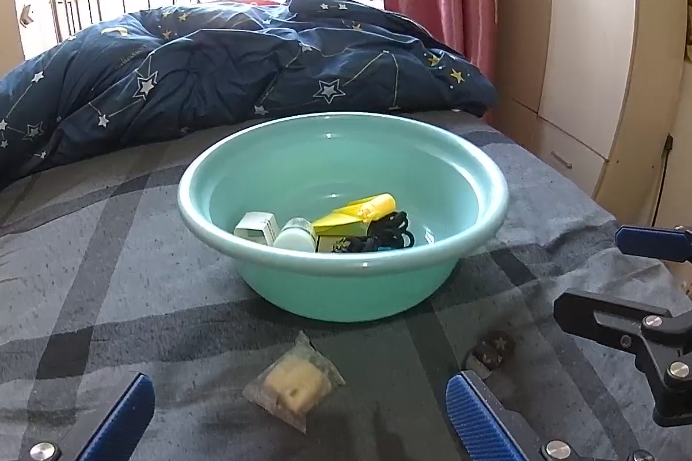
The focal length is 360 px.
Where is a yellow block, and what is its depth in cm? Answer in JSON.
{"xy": [295, 385], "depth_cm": 21.4}
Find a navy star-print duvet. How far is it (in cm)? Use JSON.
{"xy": [189, 77], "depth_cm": 54.8}
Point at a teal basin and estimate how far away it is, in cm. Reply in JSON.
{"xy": [361, 289], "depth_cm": 21.9}
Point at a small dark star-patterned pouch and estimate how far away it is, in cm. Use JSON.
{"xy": [494, 350], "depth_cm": 22.2}
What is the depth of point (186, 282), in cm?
31.1
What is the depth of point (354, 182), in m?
0.385
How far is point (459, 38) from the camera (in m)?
0.910
